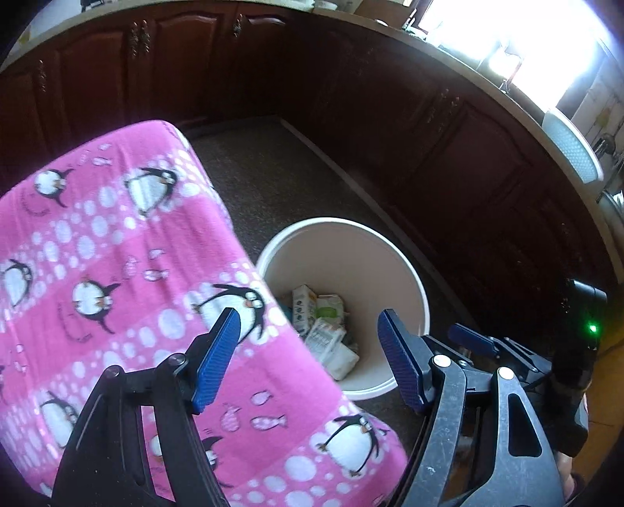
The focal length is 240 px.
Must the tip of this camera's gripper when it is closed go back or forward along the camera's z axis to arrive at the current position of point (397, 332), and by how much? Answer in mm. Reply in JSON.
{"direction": "back", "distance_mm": 34}

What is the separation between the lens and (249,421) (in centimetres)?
13.4

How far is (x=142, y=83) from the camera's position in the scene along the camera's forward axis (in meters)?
0.61

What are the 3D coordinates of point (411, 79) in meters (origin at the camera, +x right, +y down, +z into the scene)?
(0.385, -0.655, 0.659)

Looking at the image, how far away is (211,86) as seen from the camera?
2.861 feet

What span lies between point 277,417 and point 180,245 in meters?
0.16

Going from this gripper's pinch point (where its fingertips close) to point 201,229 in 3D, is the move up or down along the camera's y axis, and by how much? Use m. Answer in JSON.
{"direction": "up", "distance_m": 0.056}

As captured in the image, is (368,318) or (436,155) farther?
(436,155)

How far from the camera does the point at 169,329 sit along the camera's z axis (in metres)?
0.15

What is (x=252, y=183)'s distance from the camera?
1.03 meters

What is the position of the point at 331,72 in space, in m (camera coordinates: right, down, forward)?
(0.108, -0.859, 0.891)

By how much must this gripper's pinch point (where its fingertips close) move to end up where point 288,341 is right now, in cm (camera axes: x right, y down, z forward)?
(-1.5, 3.2, 4.6)

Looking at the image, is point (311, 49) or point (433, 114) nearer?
point (433, 114)

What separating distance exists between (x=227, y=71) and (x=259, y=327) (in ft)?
3.93

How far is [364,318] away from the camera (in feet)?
1.60

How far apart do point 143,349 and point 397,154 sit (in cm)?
101.4

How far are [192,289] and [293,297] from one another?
0.36 metres

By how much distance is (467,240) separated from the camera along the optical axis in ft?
2.62

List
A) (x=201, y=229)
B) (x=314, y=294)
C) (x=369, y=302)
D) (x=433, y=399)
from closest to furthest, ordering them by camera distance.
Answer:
(x=433, y=399)
(x=201, y=229)
(x=369, y=302)
(x=314, y=294)

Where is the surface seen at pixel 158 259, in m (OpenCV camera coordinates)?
(-0.126, 0.004, 0.173)

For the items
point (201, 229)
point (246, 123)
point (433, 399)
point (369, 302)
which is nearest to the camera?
point (433, 399)

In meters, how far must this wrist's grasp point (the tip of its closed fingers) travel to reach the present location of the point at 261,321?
0.06

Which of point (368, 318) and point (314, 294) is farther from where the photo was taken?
point (314, 294)

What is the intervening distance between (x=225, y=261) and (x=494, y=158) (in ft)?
2.82

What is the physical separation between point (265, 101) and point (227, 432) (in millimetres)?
1451

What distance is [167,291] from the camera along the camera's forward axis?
164 mm

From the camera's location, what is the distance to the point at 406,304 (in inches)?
14.96
